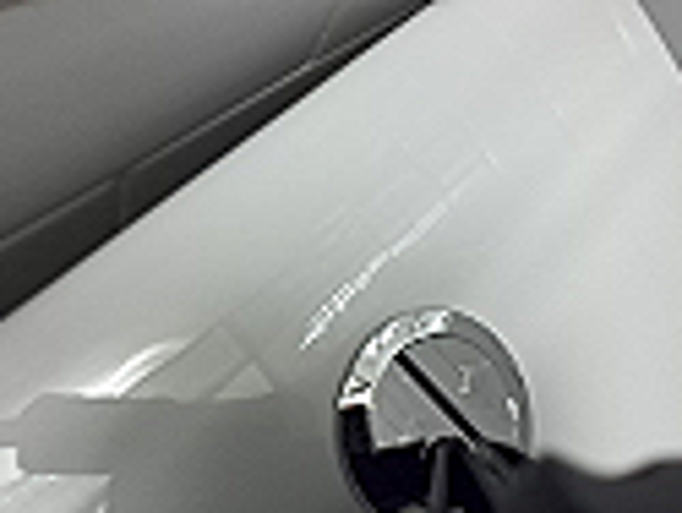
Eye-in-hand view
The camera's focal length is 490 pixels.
Prompt: Estimate depth: the spot at column 171, row 155.
Response: 16.5 centimetres

Prompt: Of the two, the spot at column 466, row 193 and the spot at column 341, row 270, which is closest to the camera?
Response: The spot at column 341, row 270

Prompt: depth of the spot at column 455, row 193
Response: 15.1 centimetres

Prompt: Tell me the distance from the camera to the spot at column 657, row 128.
Response: 19.5 centimetres

Prompt: Ranking the spot at column 493, row 308 and the spot at column 171, row 319 by distance from the camera, which comes out farther?
Response: The spot at column 493, row 308

